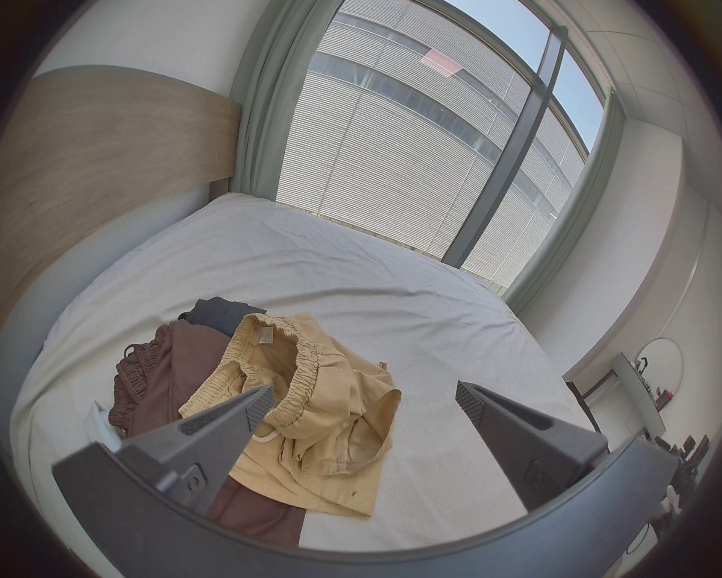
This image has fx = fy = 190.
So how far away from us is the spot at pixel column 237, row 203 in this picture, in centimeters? 79.6 cm
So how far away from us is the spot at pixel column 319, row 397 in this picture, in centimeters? 19.2 cm
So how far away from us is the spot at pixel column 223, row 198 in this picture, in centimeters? 77.9 cm
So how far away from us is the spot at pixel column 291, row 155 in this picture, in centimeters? 96.2 cm
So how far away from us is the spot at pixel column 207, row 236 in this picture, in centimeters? 51.8 cm
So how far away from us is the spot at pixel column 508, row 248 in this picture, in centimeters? 142.4 cm
